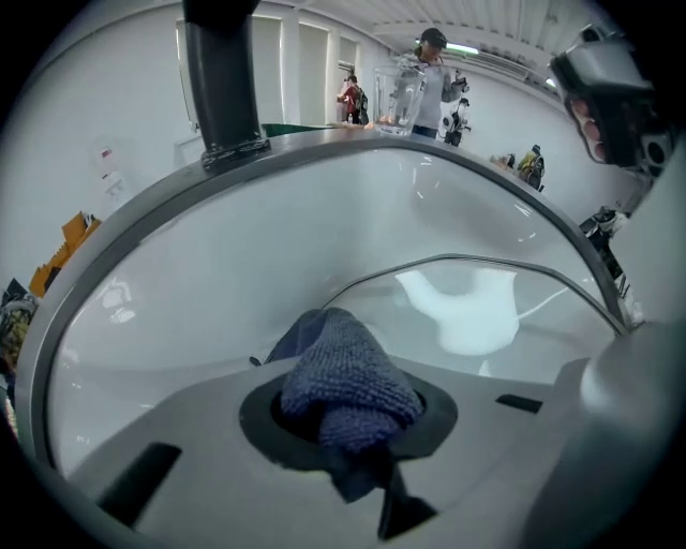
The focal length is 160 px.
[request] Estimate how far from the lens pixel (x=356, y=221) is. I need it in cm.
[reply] around 17.8 centimeters
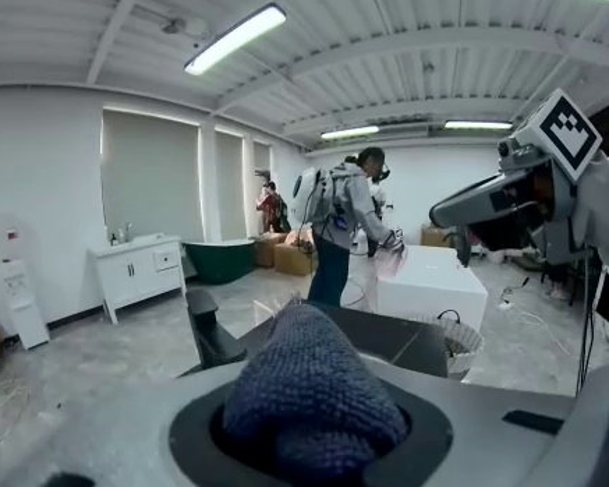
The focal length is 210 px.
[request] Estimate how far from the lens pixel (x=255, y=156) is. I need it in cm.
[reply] around 408.1 centimeters
